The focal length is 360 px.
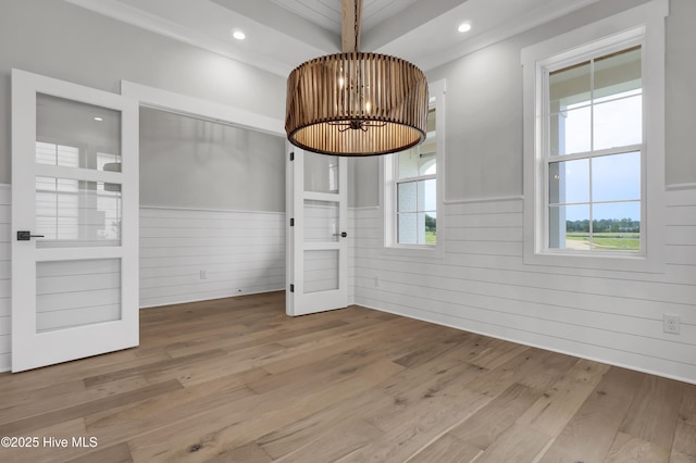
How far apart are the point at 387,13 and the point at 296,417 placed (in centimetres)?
338

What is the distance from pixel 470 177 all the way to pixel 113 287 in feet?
10.3

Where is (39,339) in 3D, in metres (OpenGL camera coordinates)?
(-2.07, -0.73, -2.40)

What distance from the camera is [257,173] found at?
546cm

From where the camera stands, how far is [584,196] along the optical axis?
273 cm

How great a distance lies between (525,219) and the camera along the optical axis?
9.56ft

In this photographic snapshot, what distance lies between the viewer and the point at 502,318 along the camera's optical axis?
307 cm

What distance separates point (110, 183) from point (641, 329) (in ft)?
12.8

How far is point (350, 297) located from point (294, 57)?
277cm

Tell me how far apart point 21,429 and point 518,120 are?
370 centimetres

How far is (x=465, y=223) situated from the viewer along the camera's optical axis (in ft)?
11.0

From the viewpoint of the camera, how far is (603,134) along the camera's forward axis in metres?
2.64

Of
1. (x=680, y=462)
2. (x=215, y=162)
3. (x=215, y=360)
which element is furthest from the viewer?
(x=215, y=162)

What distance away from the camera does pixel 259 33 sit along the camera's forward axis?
126 inches

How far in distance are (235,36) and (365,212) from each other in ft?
7.34

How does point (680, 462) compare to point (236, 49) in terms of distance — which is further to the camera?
point (236, 49)

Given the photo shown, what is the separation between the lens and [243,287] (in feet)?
17.3

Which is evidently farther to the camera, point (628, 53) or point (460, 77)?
point (460, 77)

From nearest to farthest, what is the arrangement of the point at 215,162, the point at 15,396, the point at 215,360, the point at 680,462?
the point at 680,462 < the point at 15,396 < the point at 215,360 < the point at 215,162

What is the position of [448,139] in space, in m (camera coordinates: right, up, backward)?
(0.98, 0.89, -3.48)

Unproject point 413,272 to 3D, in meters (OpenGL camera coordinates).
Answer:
(0.69, -0.43, -3.79)

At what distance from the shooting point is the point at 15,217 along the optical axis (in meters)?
2.33
